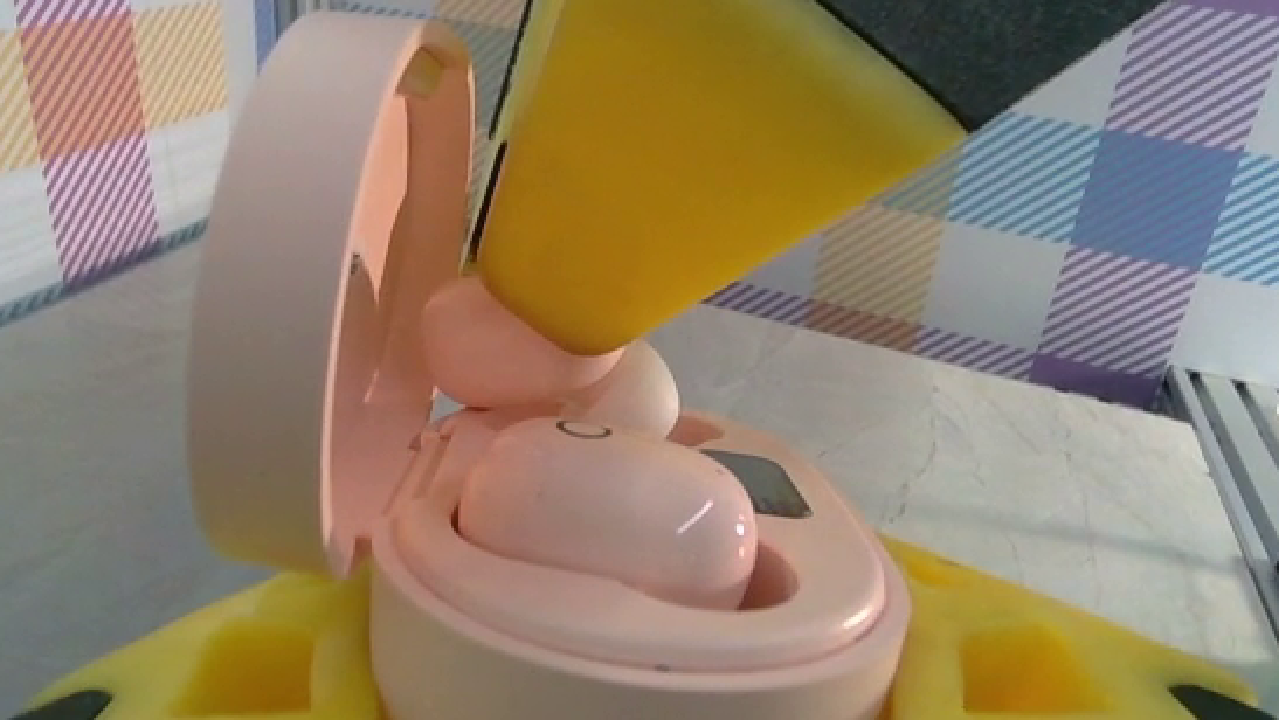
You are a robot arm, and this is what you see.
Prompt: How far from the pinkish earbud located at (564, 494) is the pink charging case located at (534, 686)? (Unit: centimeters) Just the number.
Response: 1.4

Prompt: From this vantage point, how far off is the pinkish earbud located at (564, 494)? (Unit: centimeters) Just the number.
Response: 6.4

